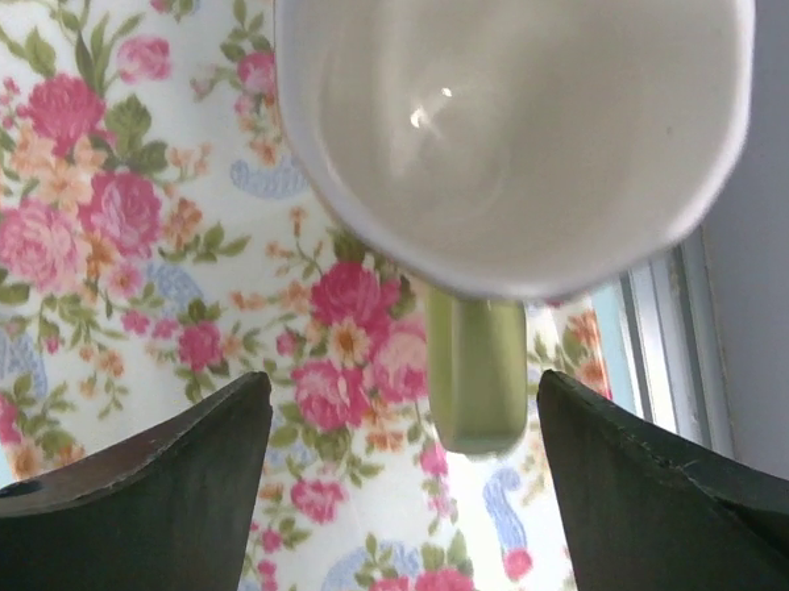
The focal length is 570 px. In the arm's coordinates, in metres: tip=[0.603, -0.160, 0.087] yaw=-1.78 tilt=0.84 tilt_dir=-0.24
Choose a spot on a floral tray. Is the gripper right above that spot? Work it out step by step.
Floral tray: pixel (156, 270)
Going straight down, the gripper lands at: (399, 356)
Offset right in the image ≈ -0.089 m
Offset up in the image ≈ 0.032 m
Image right, in the arm's axes = (cos(yaw), sin(yaw)) = (cos(-1.78), sin(-1.78)) = (-0.208, -0.978)
Image up, in the arm's axes = (-sin(yaw), cos(yaw)) = (0.978, -0.208)
Move = offset right * image right + offset up * image up = -0.089 * (-0.208, -0.978) + 0.032 * (0.978, -0.208) = (0.050, 0.080) m
Target = tip + move = (0.603, -0.160) + (0.050, 0.080) = (0.653, -0.080) m
Length of the move = sqrt(0.050^2 + 0.080^2) = 0.094 m
Lined up (within 0.02 m)? 0.094 >= 0.02, so no
